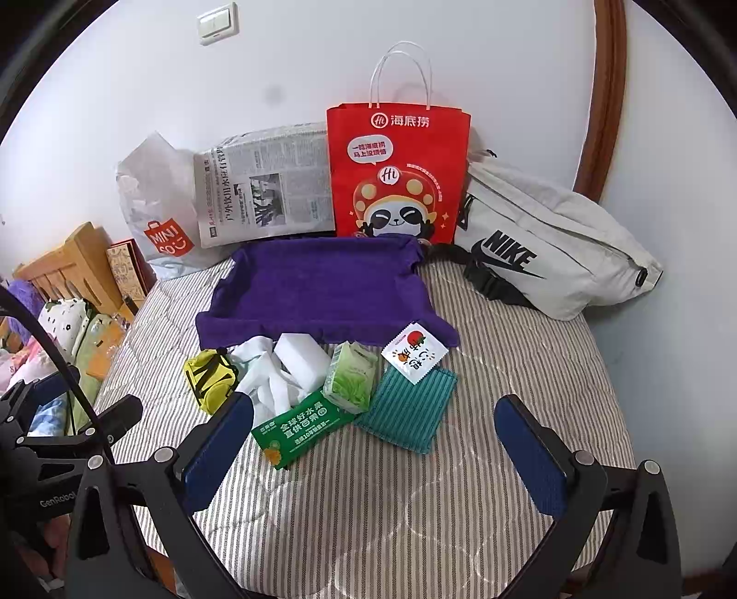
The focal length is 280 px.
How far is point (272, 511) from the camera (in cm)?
24.6
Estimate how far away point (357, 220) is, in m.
0.502
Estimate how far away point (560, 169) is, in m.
0.487
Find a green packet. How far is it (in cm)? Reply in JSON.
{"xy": [288, 435], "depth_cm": 29.1}
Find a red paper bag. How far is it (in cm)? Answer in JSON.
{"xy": [397, 159], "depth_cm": 41.7}
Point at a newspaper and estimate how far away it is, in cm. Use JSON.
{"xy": [262, 184], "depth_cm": 45.1}
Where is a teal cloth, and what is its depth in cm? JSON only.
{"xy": [405, 413], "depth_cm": 31.3}
